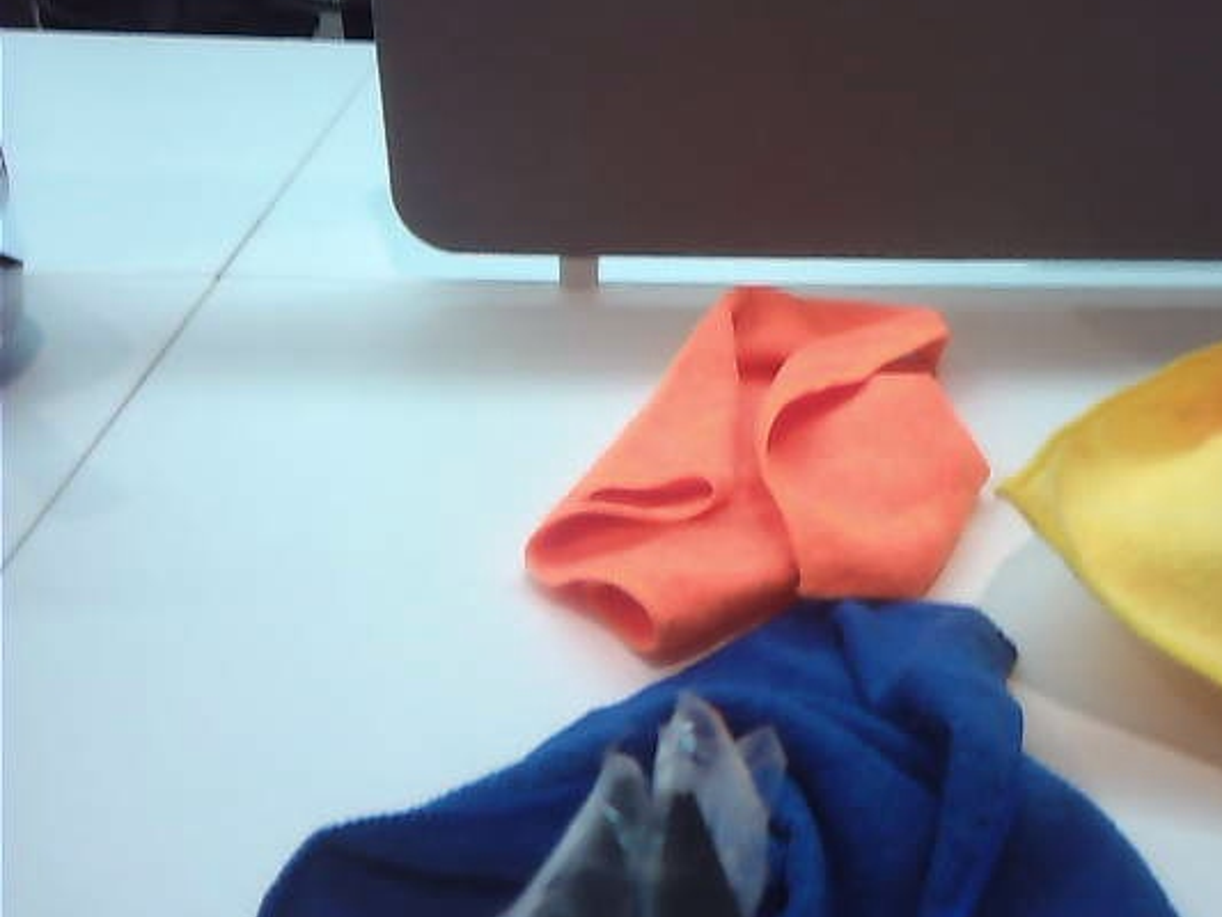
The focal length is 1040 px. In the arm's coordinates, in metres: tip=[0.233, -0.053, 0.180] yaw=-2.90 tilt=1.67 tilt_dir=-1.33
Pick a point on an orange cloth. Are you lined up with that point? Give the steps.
Orange cloth: pixel (796, 459)
Going straight down, the gripper lands: below the picture
Gap right in the picture: about 0.031 m
Gap up in the picture: about 0.304 m
Picture right, in the arm's axes = (cos(yaw), sin(yaw)) = (cos(-2.90), sin(-2.90)) = (-0.971, -0.239)
Picture up, in the arm's axes = (-sin(yaw), cos(yaw)) = (0.239, -0.971)
Move = gap right * picture right + gap up * picture up = 0.031 * (-0.971, -0.239) + 0.304 * (0.239, -0.971) = (0.043, -0.303) m
Target = tip + move = (0.233, -0.053) + (0.043, -0.303) = (0.276, -0.356) m
Distance to move = sqrt(0.043^2 + (-0.303)^2) = 0.306 m
Lined up (within 0.02 m)? 0.306 >= 0.02, so no
